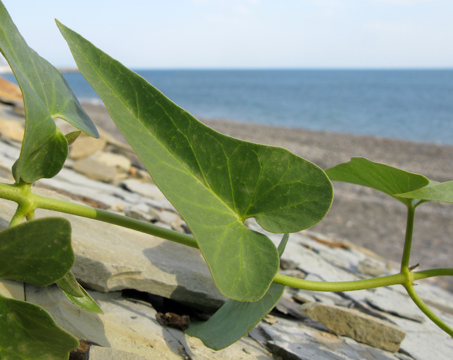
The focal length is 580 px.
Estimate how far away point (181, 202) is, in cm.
17.3
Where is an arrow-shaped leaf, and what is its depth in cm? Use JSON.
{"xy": [211, 175], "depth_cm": 18.1}
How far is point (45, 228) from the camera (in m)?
0.160
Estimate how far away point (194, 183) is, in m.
0.179
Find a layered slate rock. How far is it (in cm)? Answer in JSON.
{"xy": [356, 325], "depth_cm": 28.4}
